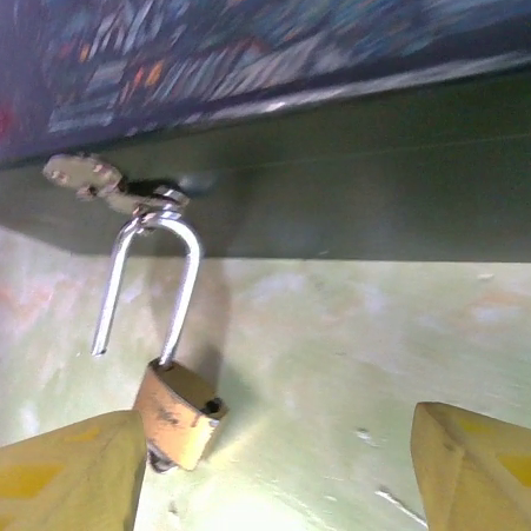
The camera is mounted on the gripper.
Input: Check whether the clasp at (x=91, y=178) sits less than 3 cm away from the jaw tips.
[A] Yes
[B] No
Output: B
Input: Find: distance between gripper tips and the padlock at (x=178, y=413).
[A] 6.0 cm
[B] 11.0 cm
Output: A
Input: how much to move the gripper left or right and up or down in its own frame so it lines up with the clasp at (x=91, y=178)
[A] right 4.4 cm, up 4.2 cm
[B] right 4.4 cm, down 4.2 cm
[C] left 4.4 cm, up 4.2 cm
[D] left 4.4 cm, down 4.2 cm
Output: C
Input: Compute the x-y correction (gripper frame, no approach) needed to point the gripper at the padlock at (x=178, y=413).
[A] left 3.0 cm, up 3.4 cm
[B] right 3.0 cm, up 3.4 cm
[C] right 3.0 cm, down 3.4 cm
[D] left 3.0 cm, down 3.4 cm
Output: D
